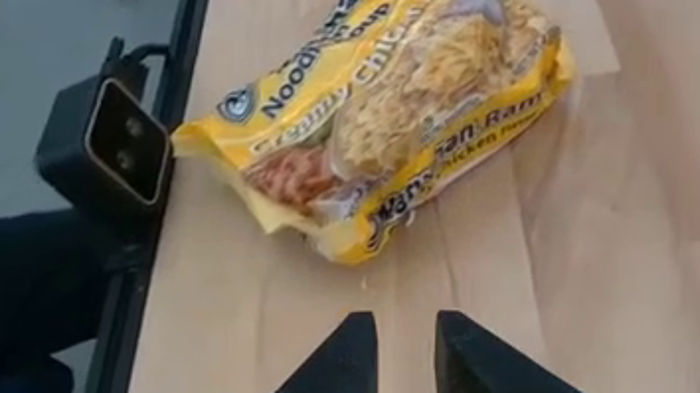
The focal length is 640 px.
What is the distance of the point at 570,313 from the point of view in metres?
0.198

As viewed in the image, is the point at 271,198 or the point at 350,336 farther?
the point at 271,198

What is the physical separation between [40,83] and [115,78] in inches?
75.05

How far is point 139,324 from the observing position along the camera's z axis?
0.826 ft

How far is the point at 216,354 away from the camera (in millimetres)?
231

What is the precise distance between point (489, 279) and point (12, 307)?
0.581 m

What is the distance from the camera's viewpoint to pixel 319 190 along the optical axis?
21.6 cm

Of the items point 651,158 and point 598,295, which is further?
point 651,158

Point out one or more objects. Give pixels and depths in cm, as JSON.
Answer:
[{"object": "lone yellow packet", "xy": [386, 101], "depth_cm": 22.1}]

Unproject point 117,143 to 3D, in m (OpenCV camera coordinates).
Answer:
(-0.093, -0.021, 0.259)

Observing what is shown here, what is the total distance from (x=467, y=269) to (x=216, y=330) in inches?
3.73

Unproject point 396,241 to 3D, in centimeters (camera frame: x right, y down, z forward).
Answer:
(1.7, 1.7, 23.4)

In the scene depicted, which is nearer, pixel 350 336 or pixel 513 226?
pixel 350 336

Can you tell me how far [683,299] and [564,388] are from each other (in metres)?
0.135

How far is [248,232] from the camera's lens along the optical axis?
0.260 m

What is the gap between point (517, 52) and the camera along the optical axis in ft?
0.738

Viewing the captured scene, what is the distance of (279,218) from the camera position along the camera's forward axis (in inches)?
8.76

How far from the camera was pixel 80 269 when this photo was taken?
650 mm
